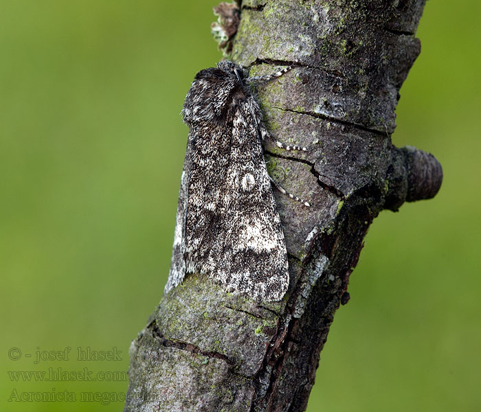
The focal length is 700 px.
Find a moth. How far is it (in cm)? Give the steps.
Location: (229, 190)
Endpoints: (220, 62), (235, 293)
Size in pixels = √((235 - 220)² + (293 - 62)²) = 231 px
True size ≈ 1.9 cm
Depth = focal length × true size / size in pixels = 700 × 1.9 / 231 = 5.8 cm
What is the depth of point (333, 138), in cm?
5.3
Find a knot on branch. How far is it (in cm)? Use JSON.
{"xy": [411, 177], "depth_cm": 5.9}
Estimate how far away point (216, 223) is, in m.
0.057
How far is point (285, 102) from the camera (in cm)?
5.4
